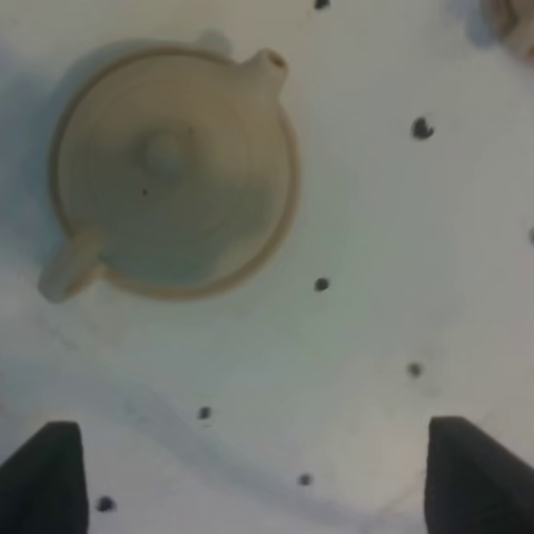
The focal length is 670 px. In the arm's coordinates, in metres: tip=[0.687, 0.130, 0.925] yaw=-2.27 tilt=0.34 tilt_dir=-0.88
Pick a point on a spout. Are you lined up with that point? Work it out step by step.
Spout: at (272, 65)
Going straight down, the gripper lands at: (211, 308)
Gap right in the picture ≈ 0.026 m
Gap up in the picture ≈ 0.106 m
Picture right, in the arm's axes = (cos(yaw), sin(yaw)) = (cos(-2.27), sin(-2.27)) = (-0.644, -0.765)
Picture up, in the arm's axes = (-sin(yaw), cos(yaw)) = (0.765, -0.644)
Move = gap right · picture right + gap up · picture up = 0.026 · (-0.644, -0.765) + 0.106 · (0.765, -0.644) = (0.064, -0.088) m
New position = tip + move = (0.687, 0.130) + (0.064, -0.088) = (0.751, 0.042) m
Distance to move = √(0.064² + (-0.088)²) = 0.109 m
Lined up (within 0.02 m)? 0.109 ≥ 0.02, so no
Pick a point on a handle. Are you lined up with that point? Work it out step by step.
Handle: at (71, 270)
Going straight down, the gripper lands at: (211, 308)
Gap right in the picture ≈ -0.059 m
Gap up in the picture ≈ 0.020 m
Picture right, in the arm's axes = (cos(yaw), sin(yaw)) = (cos(-2.27), sin(-2.27)) = (-0.644, -0.765)
Picture up, in the arm's axes = (-sin(yaw), cos(yaw)) = (0.765, -0.644)
Move = gap right · picture right + gap up · picture up = -0.059 · (-0.644, -0.765) + 0.020 · (0.765, -0.644) = (0.053, 0.032) m
New position = tip + move = (0.687, 0.130) + (0.053, 0.032) = (0.740, 0.162) m
Distance to move = √(0.053² + 0.032²) = 0.062 m
Lined up (within 0.02 m)? 0.062 ≥ 0.02, so no
